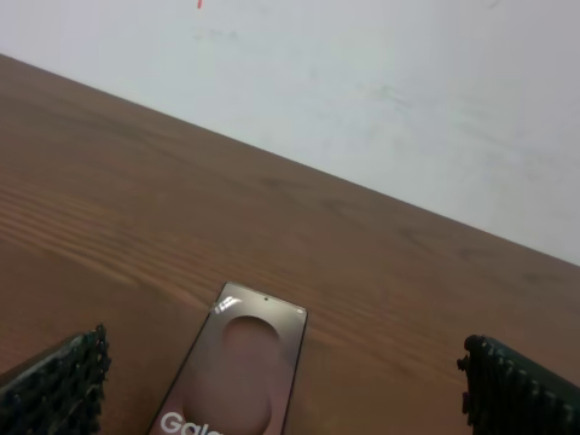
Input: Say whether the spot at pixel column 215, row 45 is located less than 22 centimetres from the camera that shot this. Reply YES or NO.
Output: NO.
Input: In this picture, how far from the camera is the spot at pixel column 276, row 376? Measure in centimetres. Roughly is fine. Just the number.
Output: 29
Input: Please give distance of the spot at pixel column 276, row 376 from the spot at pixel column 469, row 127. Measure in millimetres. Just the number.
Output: 464
